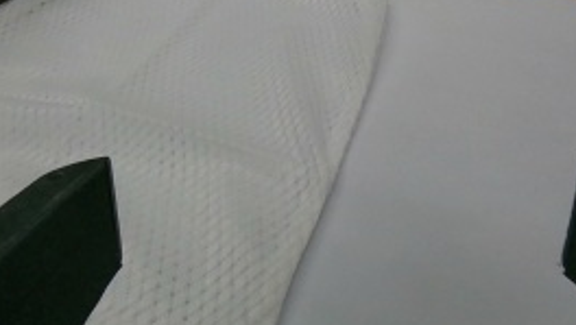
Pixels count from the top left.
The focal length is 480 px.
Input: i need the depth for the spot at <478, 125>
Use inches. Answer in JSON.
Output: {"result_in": 10.2}
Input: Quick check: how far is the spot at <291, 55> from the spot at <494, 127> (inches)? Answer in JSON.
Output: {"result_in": 5.2}
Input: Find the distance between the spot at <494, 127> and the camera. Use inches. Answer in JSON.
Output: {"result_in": 10.2}
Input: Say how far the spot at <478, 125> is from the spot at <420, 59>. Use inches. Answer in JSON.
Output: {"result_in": 2.6}
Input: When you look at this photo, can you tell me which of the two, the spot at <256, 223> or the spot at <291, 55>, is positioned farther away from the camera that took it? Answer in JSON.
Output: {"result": "spot at <291, 55>"}
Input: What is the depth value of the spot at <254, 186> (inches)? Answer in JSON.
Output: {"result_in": 9.2}
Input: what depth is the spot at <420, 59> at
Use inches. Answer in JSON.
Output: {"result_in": 12.0}
